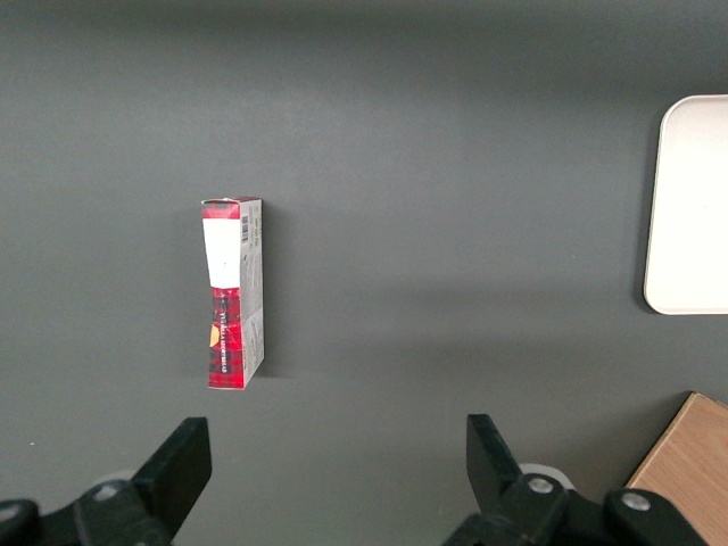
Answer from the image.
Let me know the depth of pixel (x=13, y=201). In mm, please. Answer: About 520 mm
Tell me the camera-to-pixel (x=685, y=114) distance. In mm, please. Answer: About 514 mm
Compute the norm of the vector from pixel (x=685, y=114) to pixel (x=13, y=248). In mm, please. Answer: About 815 mm
